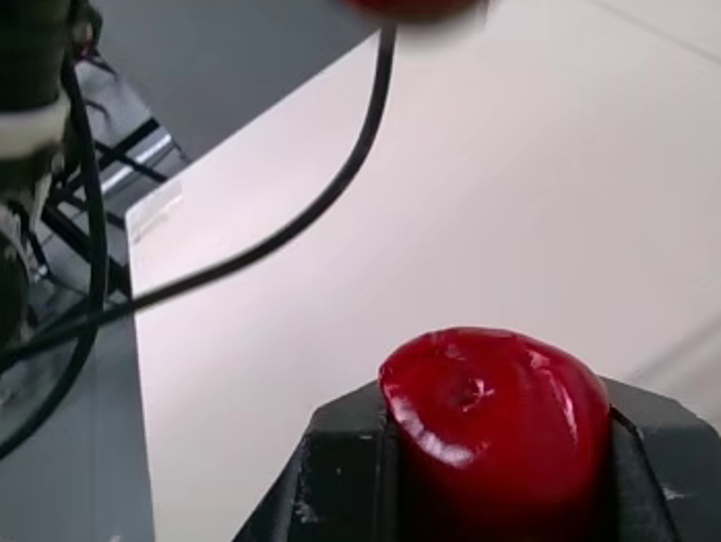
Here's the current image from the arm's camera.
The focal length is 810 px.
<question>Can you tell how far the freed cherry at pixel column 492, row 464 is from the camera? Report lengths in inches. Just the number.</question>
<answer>2.9</answer>
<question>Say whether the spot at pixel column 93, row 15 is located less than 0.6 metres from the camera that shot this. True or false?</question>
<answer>True.</answer>
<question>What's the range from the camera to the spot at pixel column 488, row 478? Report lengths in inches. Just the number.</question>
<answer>2.9</answer>
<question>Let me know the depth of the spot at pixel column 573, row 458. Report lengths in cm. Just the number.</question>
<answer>7.5</answer>
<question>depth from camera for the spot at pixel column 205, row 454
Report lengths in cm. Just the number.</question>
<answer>43.6</answer>
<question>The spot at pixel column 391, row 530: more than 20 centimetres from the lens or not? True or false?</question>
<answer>False.</answer>
